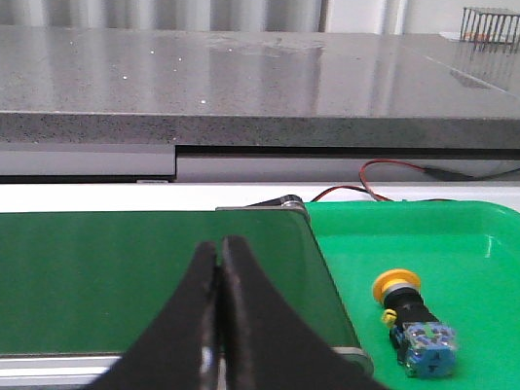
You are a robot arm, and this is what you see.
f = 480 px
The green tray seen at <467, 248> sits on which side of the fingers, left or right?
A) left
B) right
B) right

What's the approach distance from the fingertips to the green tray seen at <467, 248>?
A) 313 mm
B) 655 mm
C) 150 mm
A) 313 mm

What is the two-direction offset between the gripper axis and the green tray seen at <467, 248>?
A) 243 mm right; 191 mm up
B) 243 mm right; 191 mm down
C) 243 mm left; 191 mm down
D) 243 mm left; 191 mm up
B) 243 mm right; 191 mm down

